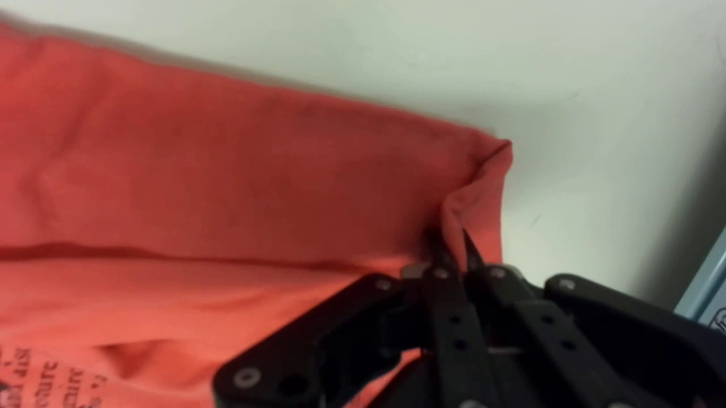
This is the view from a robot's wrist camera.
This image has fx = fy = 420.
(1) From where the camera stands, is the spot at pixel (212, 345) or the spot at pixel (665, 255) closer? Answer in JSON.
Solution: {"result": "spot at pixel (212, 345)"}
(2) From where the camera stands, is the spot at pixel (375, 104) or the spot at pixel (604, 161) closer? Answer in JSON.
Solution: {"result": "spot at pixel (375, 104)"}
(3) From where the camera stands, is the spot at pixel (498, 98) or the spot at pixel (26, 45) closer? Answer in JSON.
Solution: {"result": "spot at pixel (26, 45)"}
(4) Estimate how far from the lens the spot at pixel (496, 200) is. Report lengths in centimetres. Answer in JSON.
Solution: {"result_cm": 16.3}
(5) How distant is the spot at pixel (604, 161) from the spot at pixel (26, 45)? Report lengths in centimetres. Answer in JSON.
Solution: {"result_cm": 21.1}
